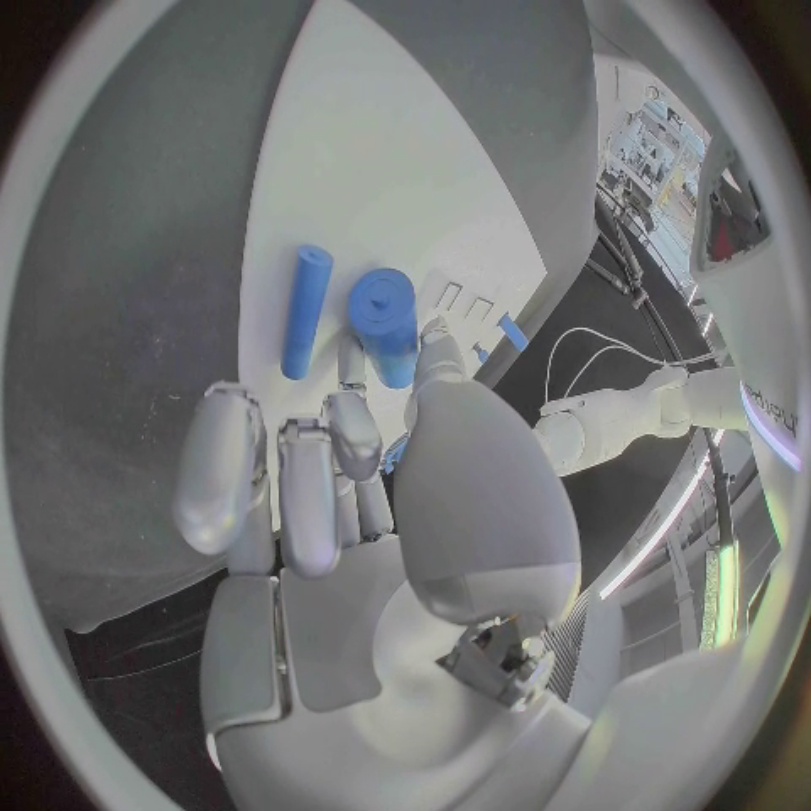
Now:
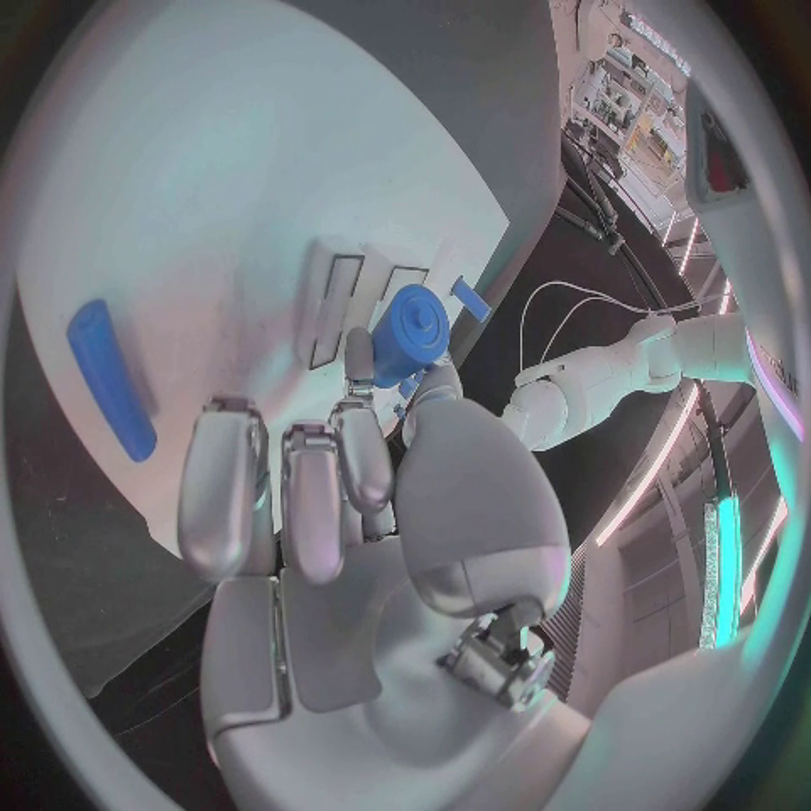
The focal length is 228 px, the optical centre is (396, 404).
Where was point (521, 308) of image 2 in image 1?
[550, 347]
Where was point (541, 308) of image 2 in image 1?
[568, 350]
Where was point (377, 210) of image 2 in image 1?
[470, 254]
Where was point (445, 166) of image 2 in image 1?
[511, 229]
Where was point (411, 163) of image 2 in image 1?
[494, 226]
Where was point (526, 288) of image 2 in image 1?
[556, 329]
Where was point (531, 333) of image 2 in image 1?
[557, 371]
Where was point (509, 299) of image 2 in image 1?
[538, 339]
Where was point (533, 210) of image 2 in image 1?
[567, 261]
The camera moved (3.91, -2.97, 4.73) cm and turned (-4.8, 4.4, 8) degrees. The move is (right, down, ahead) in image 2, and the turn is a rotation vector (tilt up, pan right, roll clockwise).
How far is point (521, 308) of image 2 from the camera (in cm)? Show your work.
Same point in image 1: (550, 347)
Lens distortion: too large to triangulate
Depth by eye ≈ 63.5 cm
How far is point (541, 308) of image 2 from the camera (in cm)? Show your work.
Same point in image 1: (568, 350)
Lens distortion: too large to triangulate
Depth by eye ≈ 59.2 cm
